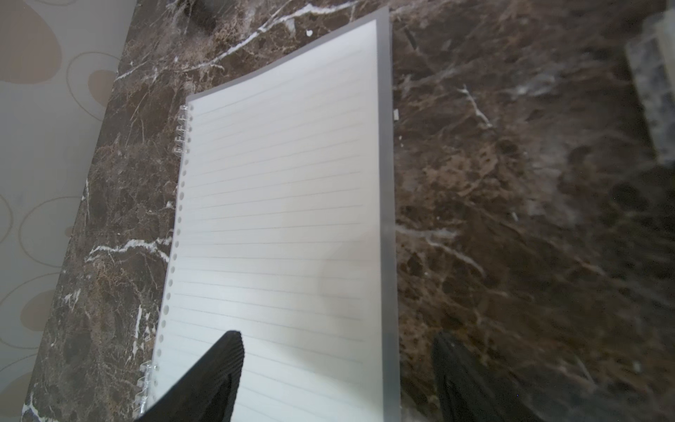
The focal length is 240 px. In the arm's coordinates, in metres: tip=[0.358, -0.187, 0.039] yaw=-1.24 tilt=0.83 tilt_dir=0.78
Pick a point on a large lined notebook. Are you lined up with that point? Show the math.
Large lined notebook: pixel (282, 267)
Going straight down, the gripper lands at: (355, 332)
Error right in the image ≈ -0.049 m
Error up in the image ≈ 0.030 m
Image right, in the arm's axes = (cos(yaw), sin(yaw)) = (cos(-1.24), sin(-1.24)) = (0.325, -0.946)
Image up, in the arm's axes = (-sin(yaw), cos(yaw)) = (0.946, 0.325)
Move = error right · image right + error up · image up = -0.049 · (0.325, -0.946) + 0.030 · (0.946, 0.325) = (0.012, 0.056) m
Goal = tip + move = (0.358, -0.187) + (0.012, 0.056) = (0.370, -0.131) m
Distance to move = √(0.012² + 0.056²) = 0.057 m
Lined up (within 0.02 m)? 0.057 ≥ 0.02, so no
